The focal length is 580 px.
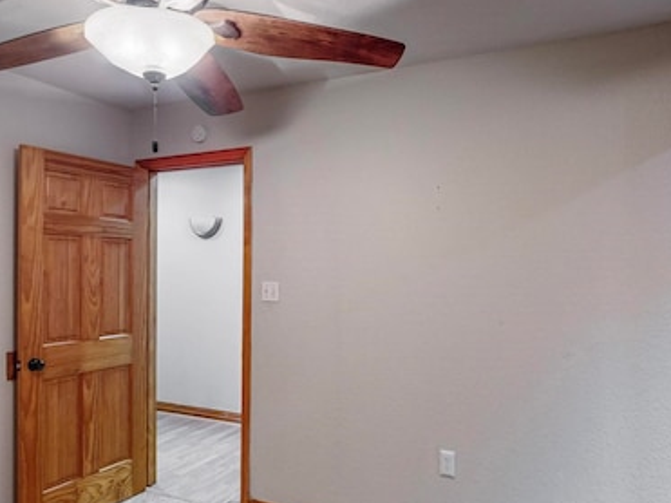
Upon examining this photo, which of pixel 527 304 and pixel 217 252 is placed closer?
pixel 527 304

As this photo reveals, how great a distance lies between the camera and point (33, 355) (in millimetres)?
2624

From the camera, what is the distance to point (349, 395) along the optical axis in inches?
115

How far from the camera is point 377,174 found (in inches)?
114

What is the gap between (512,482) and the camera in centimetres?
264

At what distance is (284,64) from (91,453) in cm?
225

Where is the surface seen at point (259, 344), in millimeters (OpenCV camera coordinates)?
(-413, 501, 3104)

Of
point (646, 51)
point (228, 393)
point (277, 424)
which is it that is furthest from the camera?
point (228, 393)

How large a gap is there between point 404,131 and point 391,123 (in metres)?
0.07

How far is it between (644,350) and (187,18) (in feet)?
6.98

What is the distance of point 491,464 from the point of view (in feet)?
8.78

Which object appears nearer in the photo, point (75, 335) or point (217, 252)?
point (75, 335)

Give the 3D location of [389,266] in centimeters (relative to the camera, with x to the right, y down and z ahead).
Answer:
(25, 7, 286)

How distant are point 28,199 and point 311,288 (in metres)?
1.46

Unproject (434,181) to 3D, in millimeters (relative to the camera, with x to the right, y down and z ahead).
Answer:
(444, -320, 2811)

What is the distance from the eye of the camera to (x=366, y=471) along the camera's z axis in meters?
2.88

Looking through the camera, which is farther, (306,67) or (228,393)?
(228,393)

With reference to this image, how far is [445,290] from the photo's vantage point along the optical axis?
277cm

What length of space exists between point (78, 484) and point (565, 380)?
2.40m

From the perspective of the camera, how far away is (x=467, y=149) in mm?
2758

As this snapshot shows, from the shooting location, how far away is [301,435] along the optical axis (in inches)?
118

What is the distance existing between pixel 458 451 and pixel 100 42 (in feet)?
7.44

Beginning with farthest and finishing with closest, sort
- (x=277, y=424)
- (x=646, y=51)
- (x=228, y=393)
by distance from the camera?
(x=228, y=393)
(x=277, y=424)
(x=646, y=51)
